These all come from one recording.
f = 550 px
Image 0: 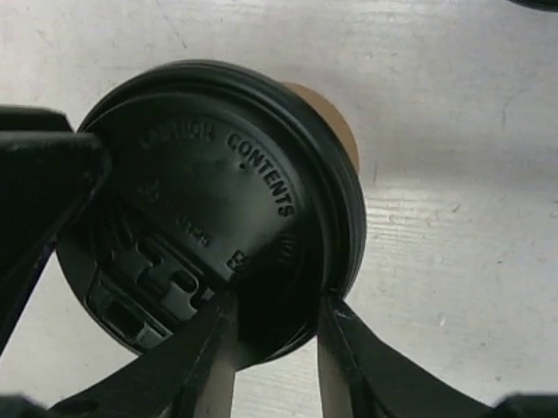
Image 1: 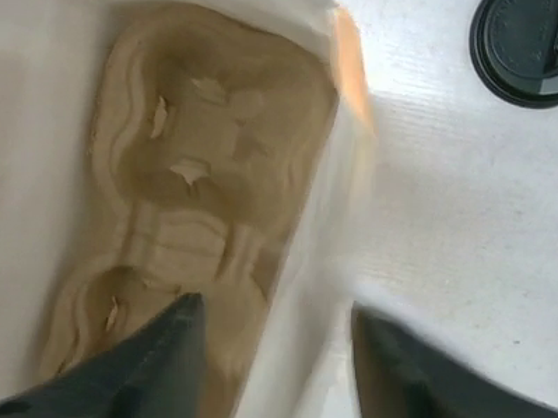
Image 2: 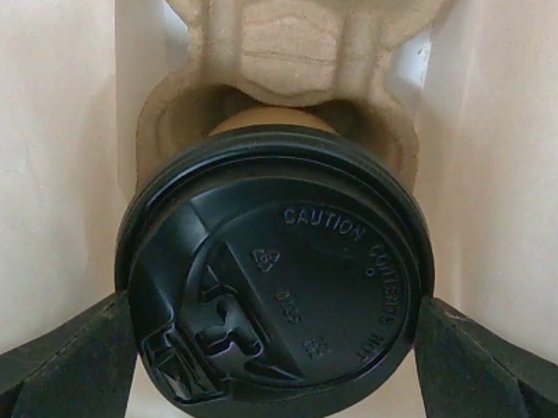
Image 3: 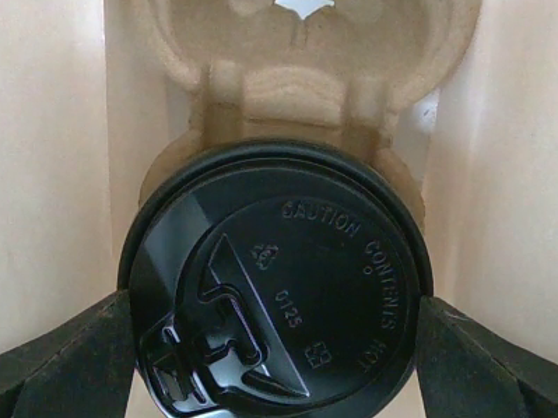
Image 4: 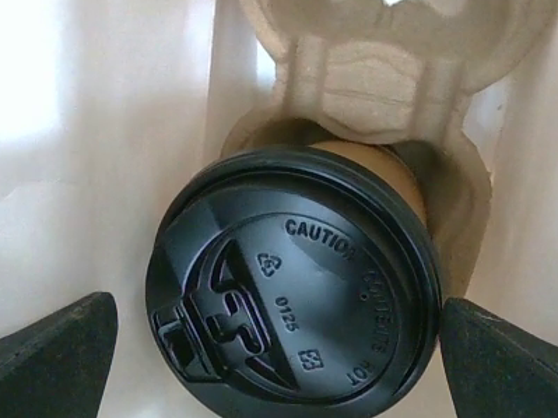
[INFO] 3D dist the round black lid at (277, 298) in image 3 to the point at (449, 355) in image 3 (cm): 4.7
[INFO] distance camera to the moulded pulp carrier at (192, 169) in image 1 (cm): 25.2
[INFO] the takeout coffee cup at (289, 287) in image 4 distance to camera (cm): 12.5
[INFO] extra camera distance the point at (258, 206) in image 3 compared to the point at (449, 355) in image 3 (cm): 2.8
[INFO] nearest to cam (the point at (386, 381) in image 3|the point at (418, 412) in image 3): point at (386, 381) in image 3
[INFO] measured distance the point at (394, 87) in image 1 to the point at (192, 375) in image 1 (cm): 29.2
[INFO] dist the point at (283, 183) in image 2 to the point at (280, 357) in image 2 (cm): 4.4
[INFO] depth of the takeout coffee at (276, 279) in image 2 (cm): 13.3
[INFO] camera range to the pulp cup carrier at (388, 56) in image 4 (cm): 15.9
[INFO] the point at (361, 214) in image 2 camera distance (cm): 13.1
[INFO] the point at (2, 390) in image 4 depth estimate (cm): 8.8
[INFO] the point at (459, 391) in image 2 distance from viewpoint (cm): 10.8
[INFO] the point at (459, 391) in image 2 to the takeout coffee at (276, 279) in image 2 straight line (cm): 4.9
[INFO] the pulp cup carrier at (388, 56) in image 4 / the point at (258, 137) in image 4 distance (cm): 4.5
